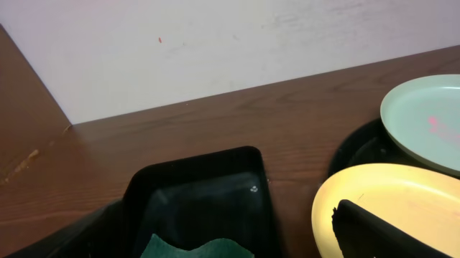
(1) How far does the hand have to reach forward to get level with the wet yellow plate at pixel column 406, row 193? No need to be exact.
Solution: 12 centimeters
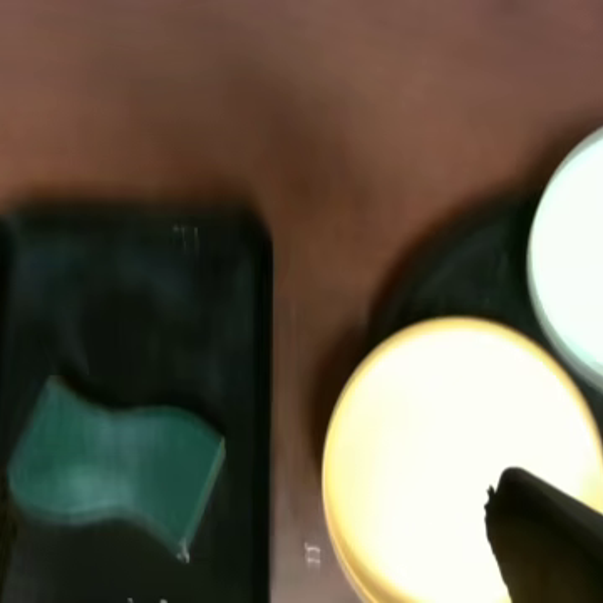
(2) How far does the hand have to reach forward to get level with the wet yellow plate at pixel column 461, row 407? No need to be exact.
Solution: 22 centimeters
